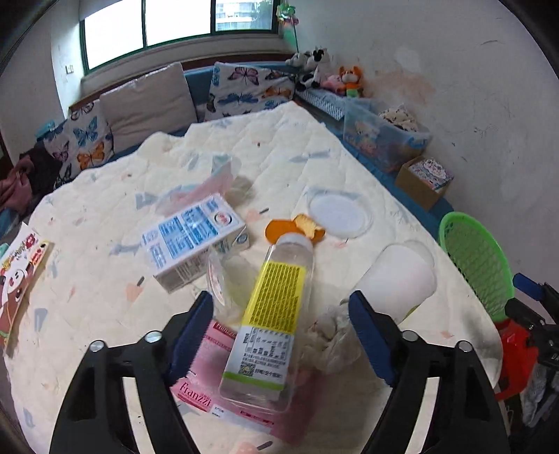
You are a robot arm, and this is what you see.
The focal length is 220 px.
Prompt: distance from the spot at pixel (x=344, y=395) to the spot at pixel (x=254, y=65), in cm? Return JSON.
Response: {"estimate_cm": 178.0}

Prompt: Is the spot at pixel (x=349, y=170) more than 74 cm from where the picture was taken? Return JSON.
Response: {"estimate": false}

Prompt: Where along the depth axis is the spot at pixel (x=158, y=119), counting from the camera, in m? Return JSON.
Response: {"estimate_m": 1.036}

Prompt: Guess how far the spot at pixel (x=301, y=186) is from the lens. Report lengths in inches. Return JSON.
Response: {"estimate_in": 12.5}

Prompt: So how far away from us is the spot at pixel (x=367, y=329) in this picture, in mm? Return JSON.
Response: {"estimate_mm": 82}

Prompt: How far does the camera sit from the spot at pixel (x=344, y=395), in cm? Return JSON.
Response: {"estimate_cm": 14.8}

